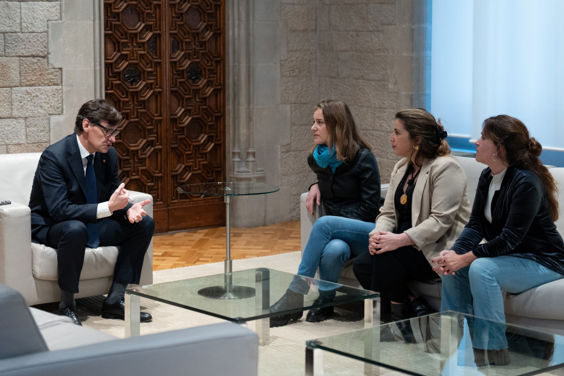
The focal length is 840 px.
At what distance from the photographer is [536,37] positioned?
5.74 m

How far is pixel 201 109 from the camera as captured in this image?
6934mm

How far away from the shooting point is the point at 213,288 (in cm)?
364

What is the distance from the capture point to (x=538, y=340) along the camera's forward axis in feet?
9.27

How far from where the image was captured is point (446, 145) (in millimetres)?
4102

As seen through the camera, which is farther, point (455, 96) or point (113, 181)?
point (455, 96)

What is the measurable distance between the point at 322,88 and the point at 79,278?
364 cm

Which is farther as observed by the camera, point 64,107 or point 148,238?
point 64,107

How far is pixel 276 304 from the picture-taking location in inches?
134

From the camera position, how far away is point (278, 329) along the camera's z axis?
4203mm

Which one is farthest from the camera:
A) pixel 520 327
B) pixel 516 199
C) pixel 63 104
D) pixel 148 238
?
pixel 63 104

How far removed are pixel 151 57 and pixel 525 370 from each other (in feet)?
15.4

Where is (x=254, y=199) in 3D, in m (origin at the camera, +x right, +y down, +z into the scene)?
(-0.23, 0.09, 7.04)

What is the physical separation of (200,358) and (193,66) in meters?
4.88

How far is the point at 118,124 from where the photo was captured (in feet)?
14.5

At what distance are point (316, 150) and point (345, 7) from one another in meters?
2.85

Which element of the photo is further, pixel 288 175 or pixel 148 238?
pixel 288 175

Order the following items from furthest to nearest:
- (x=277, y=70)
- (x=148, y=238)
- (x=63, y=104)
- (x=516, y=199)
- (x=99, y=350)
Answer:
1. (x=277, y=70)
2. (x=63, y=104)
3. (x=148, y=238)
4. (x=516, y=199)
5. (x=99, y=350)

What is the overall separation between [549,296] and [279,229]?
145 inches

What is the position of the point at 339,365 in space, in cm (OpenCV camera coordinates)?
(25, 77, 365)

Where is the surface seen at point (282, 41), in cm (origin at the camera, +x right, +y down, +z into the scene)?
(0, -124, 712)

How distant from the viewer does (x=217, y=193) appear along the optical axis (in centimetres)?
449

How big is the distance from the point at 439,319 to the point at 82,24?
12.8 feet
